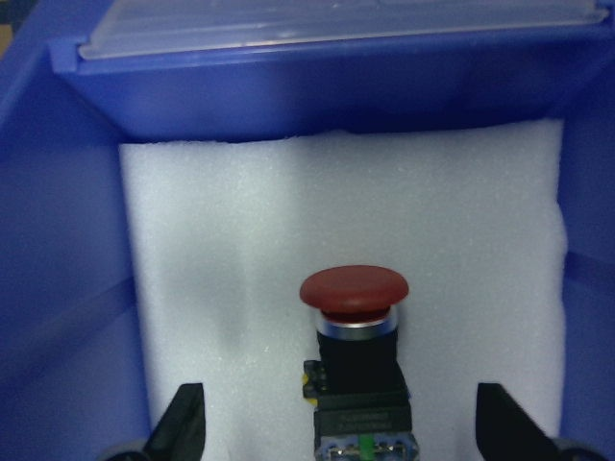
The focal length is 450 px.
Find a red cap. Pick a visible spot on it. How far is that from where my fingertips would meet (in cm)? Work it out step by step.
Where the fingertips would meet: pixel (344, 392), depth: about 16.0 cm
Red cap: pixel (351, 293), depth: about 14.5 cm
Ahead = object depth - fingertip depth = 14.5 - 16.0 = -1.5 cm
Right of the fingertips: about 0.1 cm
Down from the fingertips: about -3.8 cm
Total distance = sqrt(ahead^2 + right^2 + down^2) = sqrt((-1.5)^2 + 0.1^2 + (-3.8)^2) = 4.1 cm
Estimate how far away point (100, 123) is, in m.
0.16
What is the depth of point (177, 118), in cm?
16.1
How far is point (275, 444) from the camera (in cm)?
18.8
